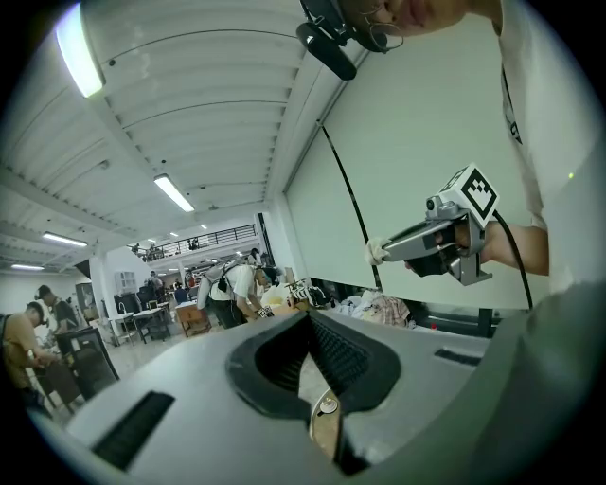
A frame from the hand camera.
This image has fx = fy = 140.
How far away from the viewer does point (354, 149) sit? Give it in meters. around 1.120 m
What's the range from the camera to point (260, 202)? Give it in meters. around 3.745 m
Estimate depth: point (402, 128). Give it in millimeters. around 695 mm
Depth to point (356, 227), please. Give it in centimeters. around 136.1 cm
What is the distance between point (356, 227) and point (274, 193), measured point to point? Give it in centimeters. around 214.2 cm
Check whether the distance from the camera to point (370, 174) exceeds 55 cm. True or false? true
